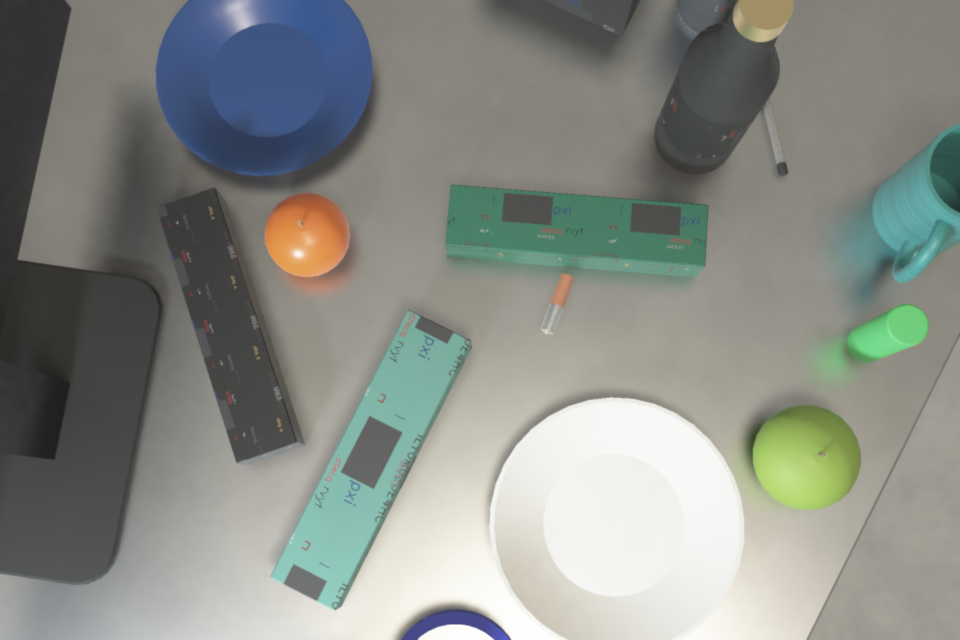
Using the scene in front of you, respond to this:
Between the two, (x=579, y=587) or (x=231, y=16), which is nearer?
(x=579, y=587)

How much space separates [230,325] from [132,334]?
81mm

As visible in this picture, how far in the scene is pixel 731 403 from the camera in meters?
0.853

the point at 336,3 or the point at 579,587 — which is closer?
the point at 579,587

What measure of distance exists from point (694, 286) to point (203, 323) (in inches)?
13.79

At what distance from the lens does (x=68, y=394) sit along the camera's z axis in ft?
2.779

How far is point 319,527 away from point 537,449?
158 mm

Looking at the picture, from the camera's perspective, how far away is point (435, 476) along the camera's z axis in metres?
0.846

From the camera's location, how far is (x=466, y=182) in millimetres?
881

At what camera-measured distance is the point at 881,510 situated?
164.4 centimetres

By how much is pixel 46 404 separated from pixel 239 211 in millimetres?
193

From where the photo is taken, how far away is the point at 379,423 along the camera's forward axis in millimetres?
814

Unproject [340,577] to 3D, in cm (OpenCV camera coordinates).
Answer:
(-9.3, 17.2, 79.7)

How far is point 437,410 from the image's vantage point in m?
0.828

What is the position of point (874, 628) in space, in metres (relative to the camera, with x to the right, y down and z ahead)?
(0.534, 0.418, 1.618)

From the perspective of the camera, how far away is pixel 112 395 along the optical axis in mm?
847

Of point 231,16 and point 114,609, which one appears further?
point 231,16

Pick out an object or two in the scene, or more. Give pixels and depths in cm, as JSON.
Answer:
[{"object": "battery", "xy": [557, 303], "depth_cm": 85.5}, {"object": "pencil", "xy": [775, 138], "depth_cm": 87.8}]
